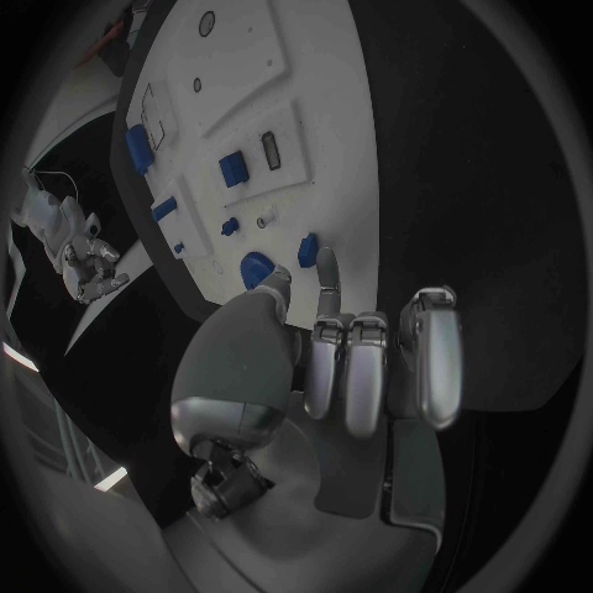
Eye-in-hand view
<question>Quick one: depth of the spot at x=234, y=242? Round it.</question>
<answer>It's roughly 22 centimetres from the lens.</answer>
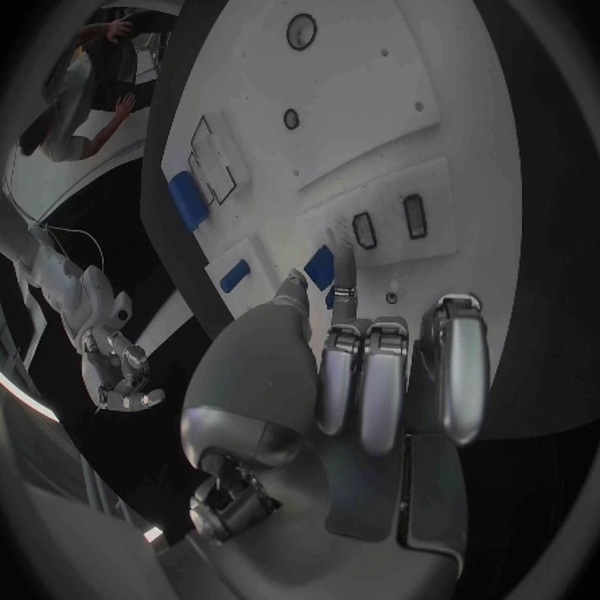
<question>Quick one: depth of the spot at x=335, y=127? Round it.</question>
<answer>It's roughly 10 centimetres from the lens.</answer>
